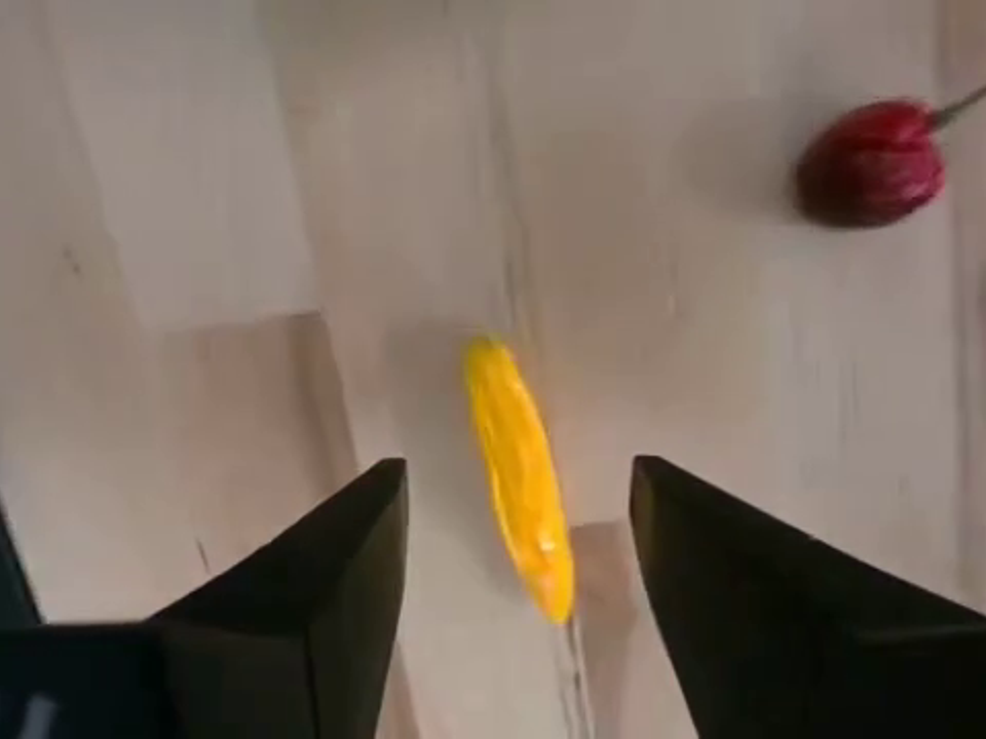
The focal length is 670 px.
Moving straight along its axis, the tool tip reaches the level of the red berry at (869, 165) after 2.1 centimeters.
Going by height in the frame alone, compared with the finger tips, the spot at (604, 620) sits lower.
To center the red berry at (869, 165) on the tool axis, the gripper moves 5.8 centimeters right and 4.9 centimeters up.
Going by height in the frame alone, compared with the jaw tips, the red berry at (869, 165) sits higher.
